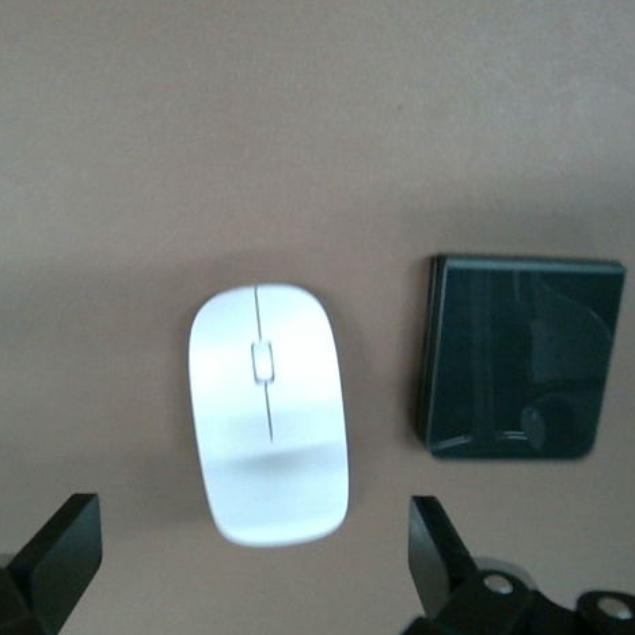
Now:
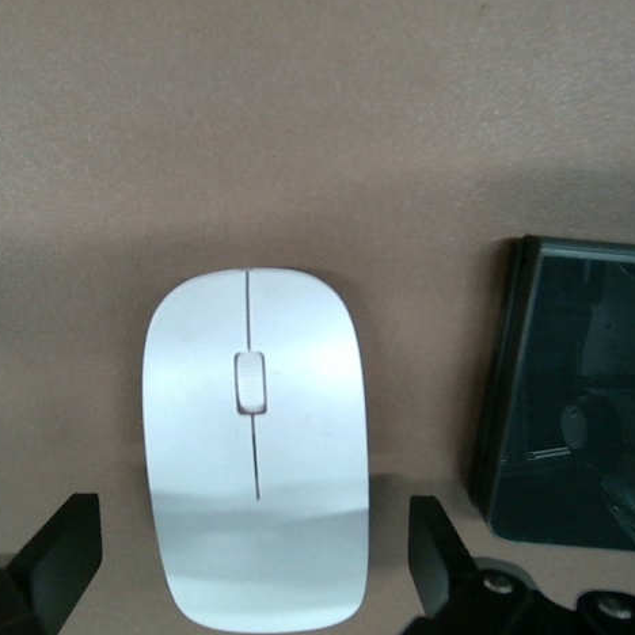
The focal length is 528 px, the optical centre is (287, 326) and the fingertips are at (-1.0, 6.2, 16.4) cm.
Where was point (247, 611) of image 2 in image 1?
[267, 526]
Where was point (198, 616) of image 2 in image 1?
[234, 532]
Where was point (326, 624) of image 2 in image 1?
[321, 533]
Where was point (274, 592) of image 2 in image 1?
[285, 510]
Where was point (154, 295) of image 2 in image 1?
[190, 306]
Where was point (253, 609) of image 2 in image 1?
[271, 524]
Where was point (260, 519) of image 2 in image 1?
[274, 456]
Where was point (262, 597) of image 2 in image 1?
[277, 515]
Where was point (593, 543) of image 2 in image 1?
[498, 458]
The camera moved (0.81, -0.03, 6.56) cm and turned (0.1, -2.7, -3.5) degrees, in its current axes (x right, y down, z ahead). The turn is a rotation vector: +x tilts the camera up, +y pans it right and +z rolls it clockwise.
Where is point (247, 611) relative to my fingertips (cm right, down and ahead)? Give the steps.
In image 1: (267, 526)
Lens distortion: small
Without the rotation = (267, 526) rotated by (-0.1, 2.7, 3.5) degrees = (280, 526)
Parallax in y = 526 − 611 = -85 px
Pixels from centre = 526 − 326 = 200 px
Depth = (focal length × move down − pixels from centre × move ahead) ÷ parallax = (528 × (-0.03) − 200 × 6.56) ÷ (-85) = (-15.84 − 1312) ÷ (-85) = -1327.84 ÷ (-85) = 15.6 cm
Right of the camera = (x − centre x) × depth ÷ focal length = (247 − 287) × 15.6 ÷ 528 = -1.2 cm
Down from the camera = (y − centre y) × depth ÷ focal length = (611 − 326) × 15.6 ÷ 528 = 8.4 cm
From the fingertips = (right, down, depth) − fingertips = (-1.2, 8.4, 15.6) − (-1.0, 6.2, 16.4) = (-0.2, 2.2, -0.8) cm
Would closing now pinch that exact spot? no
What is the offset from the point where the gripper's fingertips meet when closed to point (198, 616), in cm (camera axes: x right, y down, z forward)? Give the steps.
In image 1: (234, 532)
Lens distortion: small
Without the rotation = (234, 532) rotated by (-0.1, 2.7, 3.5) degrees = (247, 529)
Parallax in y = 529 − 616 = -87 px
Pixels from centre = 529 − 326 = 203 px
Depth = (focal length × move down − pixels from centre × move ahead) ÷ parallax = (528 × (-0.03) − 203 × 6.56) ÷ (-87) = (-15.84 − 1331.68) ÷ (-87) = -1347.52 ÷ (-87) = 15.5 cm
Right of the camera = (x − centre x) × depth ÷ focal length = (198 − 287) × 15.5 ÷ 528 = -2.6 cm
Down from the camera = (y − centre y) × depth ÷ focal length = (616 − 326) × 15.5 ÷ 528 = 8.5 cm
From the fingertips = (right, down, depth) − fingertips = (-2.6, 8.5, 15.5) − (-1.0, 6.2, 16.4) = (-1.6, 2.3, -0.9) cm
Would closing now pinch that exact spot? no
